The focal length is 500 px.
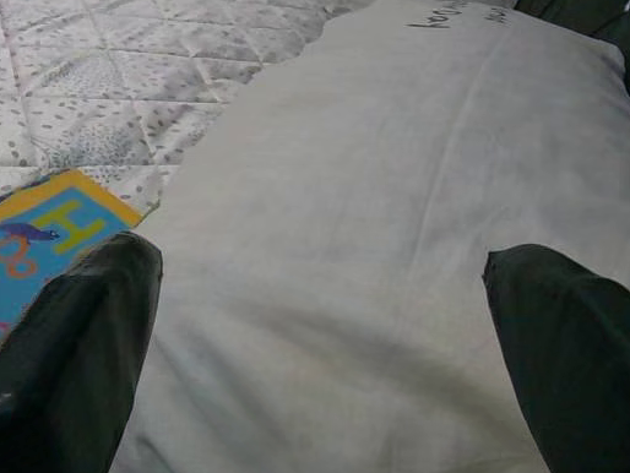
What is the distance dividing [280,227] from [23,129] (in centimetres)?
32.1

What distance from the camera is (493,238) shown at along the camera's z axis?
0.206 m

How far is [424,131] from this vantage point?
25.7 cm

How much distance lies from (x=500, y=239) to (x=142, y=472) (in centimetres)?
17.6

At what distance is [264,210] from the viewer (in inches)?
8.99

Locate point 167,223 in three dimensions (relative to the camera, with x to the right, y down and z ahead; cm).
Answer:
(-7.4, -0.6, 24.7)

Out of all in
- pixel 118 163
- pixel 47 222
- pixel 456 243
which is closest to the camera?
pixel 456 243

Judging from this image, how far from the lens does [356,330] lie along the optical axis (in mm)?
183

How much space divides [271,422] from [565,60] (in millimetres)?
336

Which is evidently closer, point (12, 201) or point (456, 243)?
point (456, 243)

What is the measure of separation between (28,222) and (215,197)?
185 mm

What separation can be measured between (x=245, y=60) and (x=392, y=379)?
0.541 meters

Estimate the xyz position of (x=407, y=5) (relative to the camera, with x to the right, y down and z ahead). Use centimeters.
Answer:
(8.3, -20.8, 45.5)

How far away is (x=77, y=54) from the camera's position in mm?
523

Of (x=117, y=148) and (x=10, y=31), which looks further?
(x=10, y=31)

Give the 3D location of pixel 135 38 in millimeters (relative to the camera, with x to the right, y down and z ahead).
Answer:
(-214, -236, 584)

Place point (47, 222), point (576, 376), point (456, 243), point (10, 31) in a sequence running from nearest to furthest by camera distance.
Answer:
point (576, 376) < point (456, 243) < point (47, 222) < point (10, 31)

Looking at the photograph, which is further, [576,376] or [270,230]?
[270,230]

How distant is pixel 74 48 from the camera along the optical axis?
0.529 metres

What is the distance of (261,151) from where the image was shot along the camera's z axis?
0.269 m

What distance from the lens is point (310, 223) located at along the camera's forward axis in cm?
21.7

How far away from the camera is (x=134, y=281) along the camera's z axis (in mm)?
82

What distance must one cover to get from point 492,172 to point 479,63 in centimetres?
12.3
